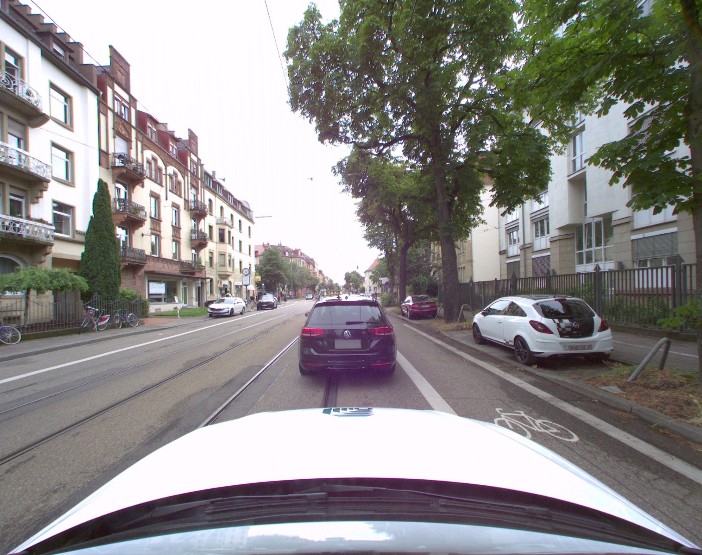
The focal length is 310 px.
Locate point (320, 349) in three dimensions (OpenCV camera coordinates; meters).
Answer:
(-0.50, 1.15, 4.89)

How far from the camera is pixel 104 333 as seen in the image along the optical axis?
1276cm

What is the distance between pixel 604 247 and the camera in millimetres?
18421

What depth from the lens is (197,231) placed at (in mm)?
36272

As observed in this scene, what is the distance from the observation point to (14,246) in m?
15.4

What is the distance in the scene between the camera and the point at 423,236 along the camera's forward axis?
23893mm

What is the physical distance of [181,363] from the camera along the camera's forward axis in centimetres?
685

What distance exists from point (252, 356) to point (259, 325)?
8.23 metres

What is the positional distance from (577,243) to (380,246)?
797 inches

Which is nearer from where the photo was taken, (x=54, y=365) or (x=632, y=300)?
(x=54, y=365)

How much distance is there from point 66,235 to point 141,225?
19.0 feet

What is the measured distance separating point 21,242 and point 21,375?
45.4ft

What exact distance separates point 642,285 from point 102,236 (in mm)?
26799

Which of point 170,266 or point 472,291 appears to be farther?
point 170,266

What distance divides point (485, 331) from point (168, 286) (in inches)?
1401

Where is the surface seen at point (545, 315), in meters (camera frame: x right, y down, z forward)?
(4.03, 0.79, 6.45)

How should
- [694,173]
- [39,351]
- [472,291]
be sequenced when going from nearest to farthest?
[694,173] → [39,351] → [472,291]

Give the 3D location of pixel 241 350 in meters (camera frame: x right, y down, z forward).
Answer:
(-3.06, 2.00, 8.36)

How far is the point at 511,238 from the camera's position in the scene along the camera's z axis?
28.1 m

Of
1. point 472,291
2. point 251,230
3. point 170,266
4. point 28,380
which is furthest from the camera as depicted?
point 251,230

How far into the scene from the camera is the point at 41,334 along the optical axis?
11.0 metres

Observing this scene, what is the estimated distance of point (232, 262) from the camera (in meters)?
43.9
